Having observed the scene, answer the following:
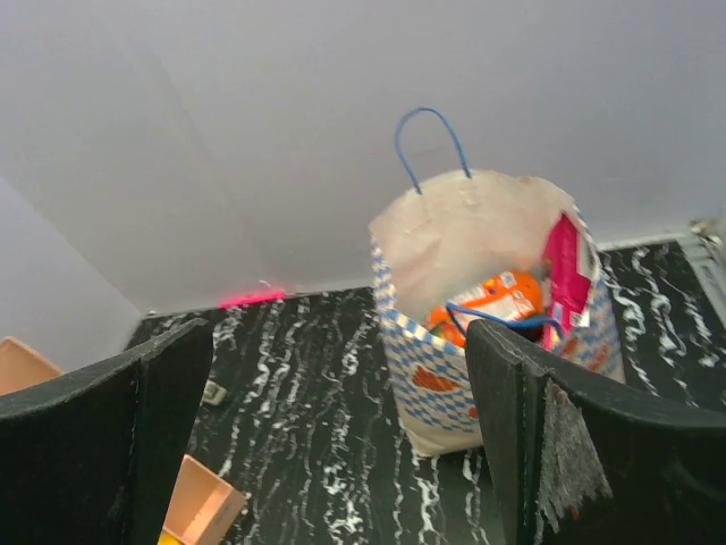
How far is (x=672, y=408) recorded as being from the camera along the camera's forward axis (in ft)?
0.236

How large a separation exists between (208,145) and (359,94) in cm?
27.3

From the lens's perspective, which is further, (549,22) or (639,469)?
(549,22)

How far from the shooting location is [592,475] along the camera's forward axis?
0.073m

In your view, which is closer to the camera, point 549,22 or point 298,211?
point 549,22

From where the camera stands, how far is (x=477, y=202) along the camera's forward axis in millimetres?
598

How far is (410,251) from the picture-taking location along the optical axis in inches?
24.07

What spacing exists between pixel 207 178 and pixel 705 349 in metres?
0.799

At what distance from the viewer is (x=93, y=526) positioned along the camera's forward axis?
8.0 cm

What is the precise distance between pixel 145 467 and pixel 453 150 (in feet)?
2.177

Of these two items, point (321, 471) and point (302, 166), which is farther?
point (302, 166)

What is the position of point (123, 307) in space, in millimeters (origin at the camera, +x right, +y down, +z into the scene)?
(-571, 72, 1052)

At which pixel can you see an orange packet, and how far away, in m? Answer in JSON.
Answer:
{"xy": [499, 298], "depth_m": 0.577}

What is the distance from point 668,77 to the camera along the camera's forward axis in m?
0.575

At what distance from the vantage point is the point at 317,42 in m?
0.608

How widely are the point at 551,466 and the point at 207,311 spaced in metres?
0.981

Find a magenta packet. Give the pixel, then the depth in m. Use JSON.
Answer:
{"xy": [564, 265], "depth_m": 0.471}

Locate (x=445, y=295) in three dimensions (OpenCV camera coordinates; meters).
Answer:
(0.121, 0.028, 0.663)

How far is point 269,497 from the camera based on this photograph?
626 mm
